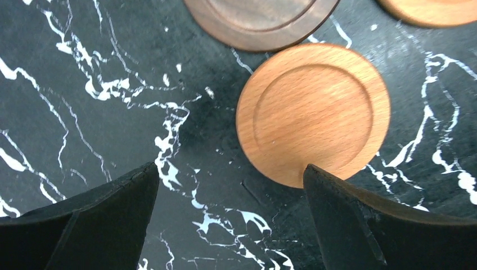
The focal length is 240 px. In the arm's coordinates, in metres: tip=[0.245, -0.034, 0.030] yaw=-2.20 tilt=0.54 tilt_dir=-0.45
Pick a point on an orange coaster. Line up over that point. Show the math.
Orange coaster: at (313, 108)
Going straight down, the gripper lands at: (233, 154)
Offset right in the image ≈ 0.049 m
Offset up in the image ≈ 0.035 m
Image right, in the arm's axes = (cos(yaw), sin(yaw)) = (cos(-2.20), sin(-2.20)) = (-0.589, -0.808)
Image up, in the arm's axes = (-sin(yaw), cos(yaw)) = (0.808, -0.589)
Move = offset right × image right + offset up × image up = 0.049 × (-0.589, -0.808) + 0.035 × (0.808, -0.589) = (-0.001, -0.060) m
Goal = tip + move = (0.245, -0.034) + (-0.001, -0.060) = (0.244, -0.094) m
Distance to move = √((-0.001)² + (-0.060)²) = 0.060 m
Lined up already (within 0.02 m)? 0.060 ≥ 0.02, so no
